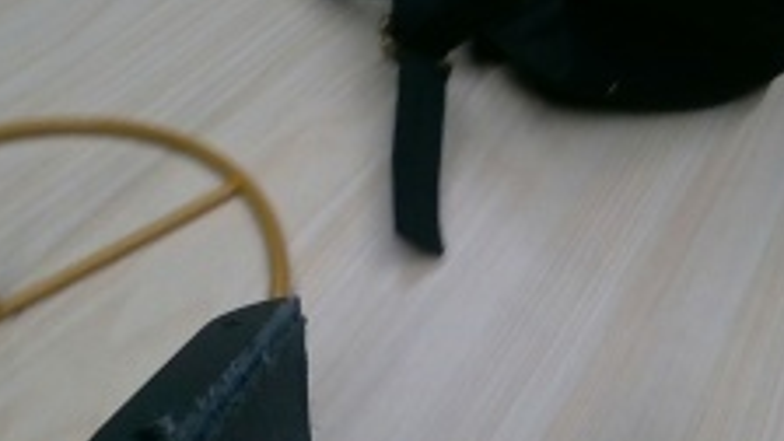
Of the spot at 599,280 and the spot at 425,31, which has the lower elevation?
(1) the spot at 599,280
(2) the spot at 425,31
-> (1)
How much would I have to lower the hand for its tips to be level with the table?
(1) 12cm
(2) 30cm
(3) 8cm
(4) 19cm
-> (3)
